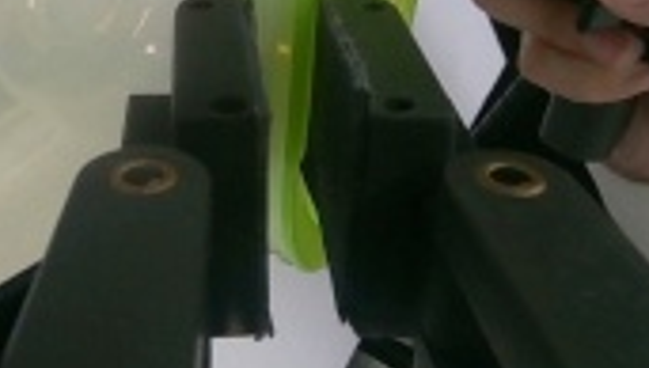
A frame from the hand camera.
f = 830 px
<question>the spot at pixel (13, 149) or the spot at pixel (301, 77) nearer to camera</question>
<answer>The spot at pixel (301, 77)</answer>
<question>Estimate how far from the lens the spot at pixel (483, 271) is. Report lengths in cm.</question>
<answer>7.0 centimetres</answer>
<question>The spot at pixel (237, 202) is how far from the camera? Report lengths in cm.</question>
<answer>8.4 centimetres</answer>
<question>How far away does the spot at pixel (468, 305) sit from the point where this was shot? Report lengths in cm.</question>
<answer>7.9 centimetres</answer>
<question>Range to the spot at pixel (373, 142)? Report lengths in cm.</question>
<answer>8.3 centimetres</answer>
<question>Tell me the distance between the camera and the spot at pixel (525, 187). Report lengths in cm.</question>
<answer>7.9 centimetres</answer>
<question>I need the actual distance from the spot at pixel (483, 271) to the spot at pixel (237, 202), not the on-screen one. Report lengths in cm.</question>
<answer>2.6 centimetres</answer>
